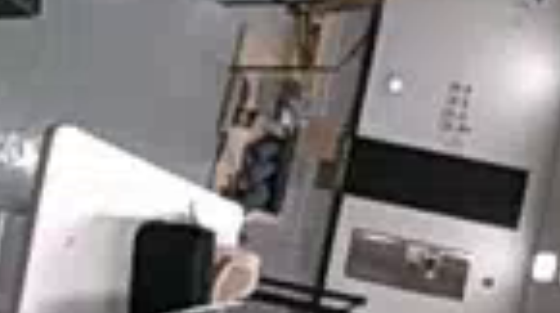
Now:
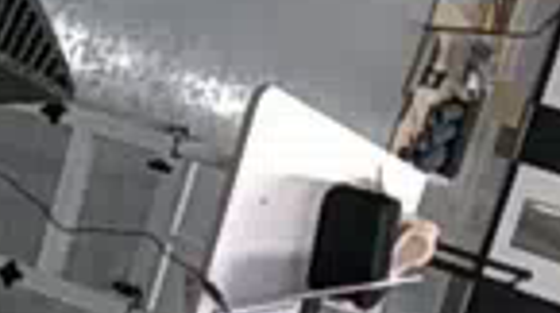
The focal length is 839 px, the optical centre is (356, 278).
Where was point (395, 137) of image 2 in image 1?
[215, 177]
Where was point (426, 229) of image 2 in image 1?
[247, 260]
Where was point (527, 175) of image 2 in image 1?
[352, 205]
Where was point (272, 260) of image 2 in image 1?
[86, 302]
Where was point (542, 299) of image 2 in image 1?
out of view
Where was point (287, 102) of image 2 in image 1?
[84, 140]
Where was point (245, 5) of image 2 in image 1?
[40, 54]
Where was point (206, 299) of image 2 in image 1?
out of view
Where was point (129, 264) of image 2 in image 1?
out of view
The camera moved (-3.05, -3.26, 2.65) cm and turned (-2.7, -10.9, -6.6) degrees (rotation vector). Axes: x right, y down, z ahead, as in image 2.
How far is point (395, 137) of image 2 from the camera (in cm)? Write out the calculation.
In image 1: (215, 177)
Lens distortion: small
Without the rotation = (215, 177) rotated by (2.7, 10.9, 6.6) degrees = (390, 132)
Disparity in x = 390 - 395 = -5 px, too small to triangulate
Estimated depth ~ 465.4 cm
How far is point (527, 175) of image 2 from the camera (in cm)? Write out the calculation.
In image 1: (352, 205)
Lens distortion: small
Without the rotation = (352, 205) rotated by (2.7, 10.9, 6.6) degrees = (525, 173)
Disparity in x = 525 - 527 = -2 px, too small to triangulate
Estimated depth ~ 947.1 cm
